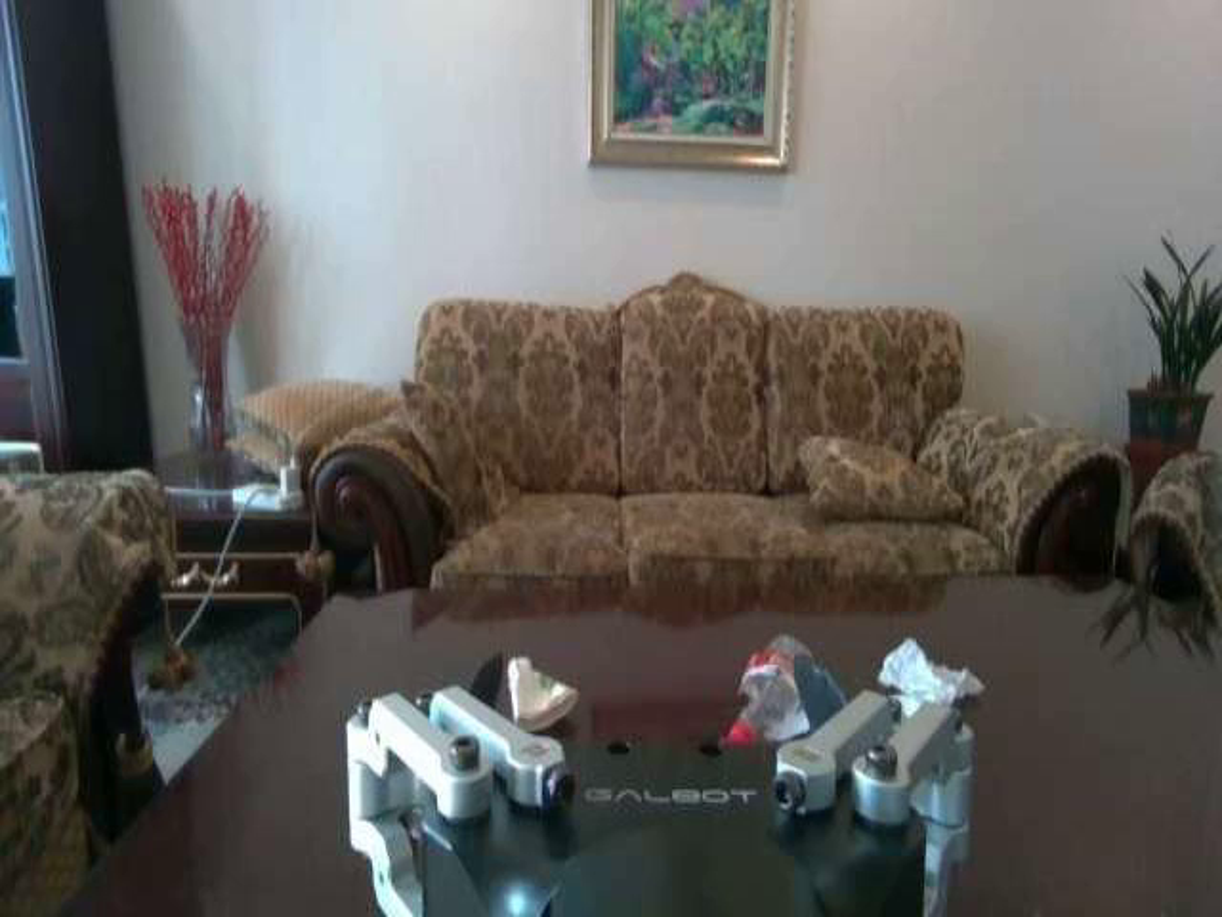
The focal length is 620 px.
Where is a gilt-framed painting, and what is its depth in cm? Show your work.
Location: (694, 75)
Opposite edges: (593, 82), (792, 85)
Span in the image = √((792 − 593)² + (85 − 82)²) = 199 px
Physical span ≈ 78.4 cm
Distance = focal length × physical span ÷ span in the image = 620 × 78.4 ÷ 199 = 244.3 cm
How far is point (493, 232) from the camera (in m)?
2.493
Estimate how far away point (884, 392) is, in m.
2.285
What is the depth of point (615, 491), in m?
2.268
